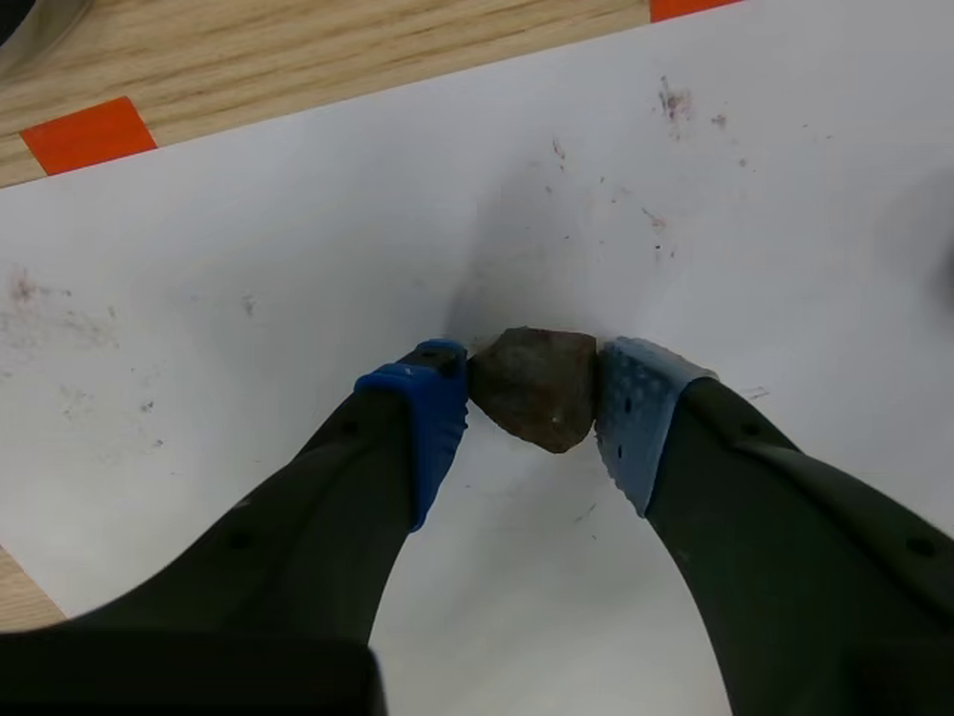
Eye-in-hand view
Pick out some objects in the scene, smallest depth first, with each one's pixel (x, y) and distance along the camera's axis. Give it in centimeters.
- orange tape piece: [114, 129]; 9.5 cm
- white paper sheet: [762, 193]; 10.4 cm

